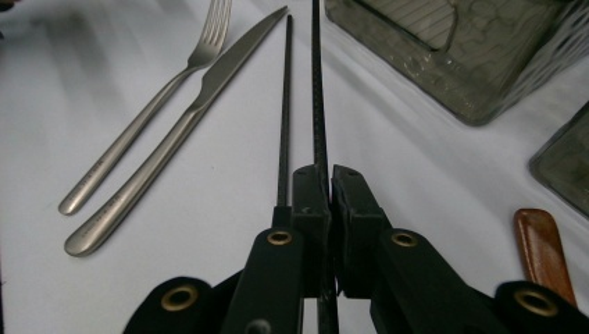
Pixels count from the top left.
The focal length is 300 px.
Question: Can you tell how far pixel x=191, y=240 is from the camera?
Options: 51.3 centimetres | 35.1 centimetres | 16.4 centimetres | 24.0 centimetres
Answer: 16.4 centimetres

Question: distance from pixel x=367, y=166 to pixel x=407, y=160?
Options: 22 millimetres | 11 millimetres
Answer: 22 millimetres

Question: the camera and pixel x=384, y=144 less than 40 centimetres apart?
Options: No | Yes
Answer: Yes

